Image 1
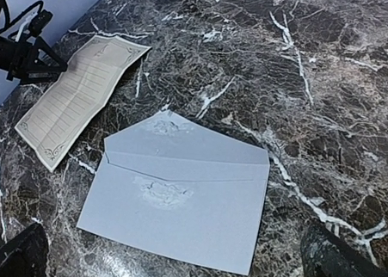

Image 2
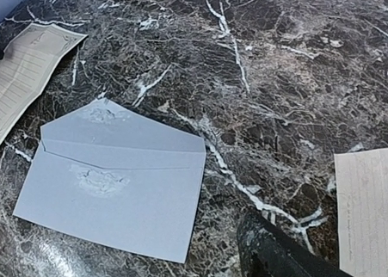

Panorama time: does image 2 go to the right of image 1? Yes.
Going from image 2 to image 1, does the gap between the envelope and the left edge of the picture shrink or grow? Grow.
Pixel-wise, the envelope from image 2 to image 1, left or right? Right.
